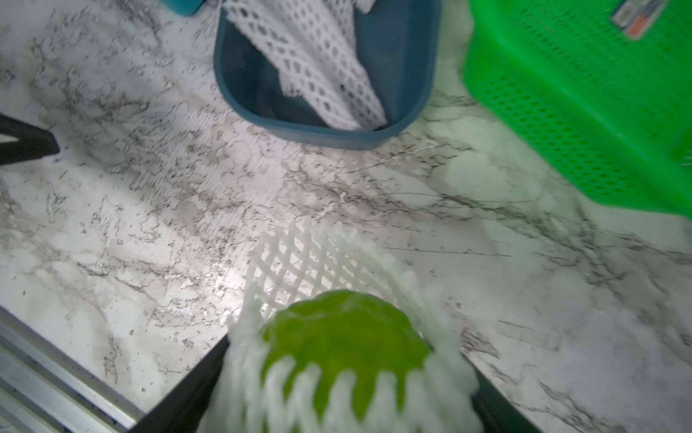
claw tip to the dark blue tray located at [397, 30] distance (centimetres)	27.2
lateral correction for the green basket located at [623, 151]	right
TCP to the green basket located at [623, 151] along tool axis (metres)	0.084
